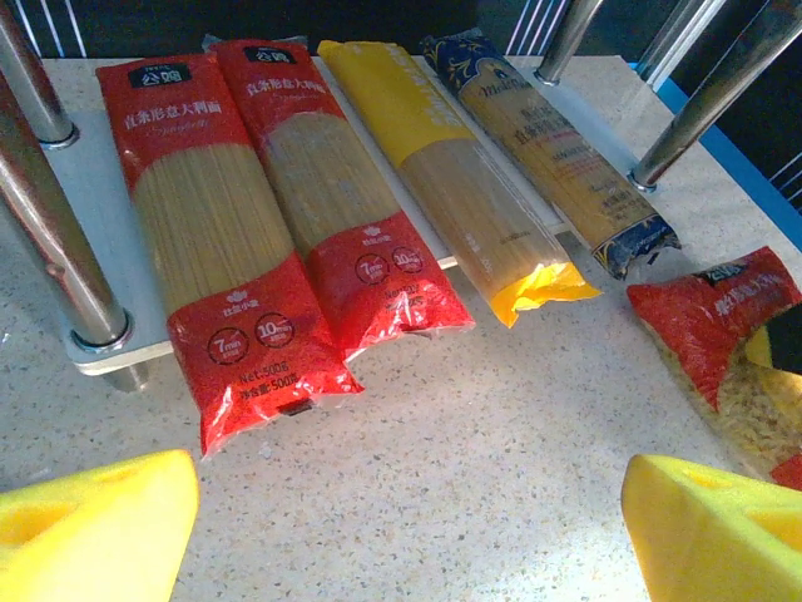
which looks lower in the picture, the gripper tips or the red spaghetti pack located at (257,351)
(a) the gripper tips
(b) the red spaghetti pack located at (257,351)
a
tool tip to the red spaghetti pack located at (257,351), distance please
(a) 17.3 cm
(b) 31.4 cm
a
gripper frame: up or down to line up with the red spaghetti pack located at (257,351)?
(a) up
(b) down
b
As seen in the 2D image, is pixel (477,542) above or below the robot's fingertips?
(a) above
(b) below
b
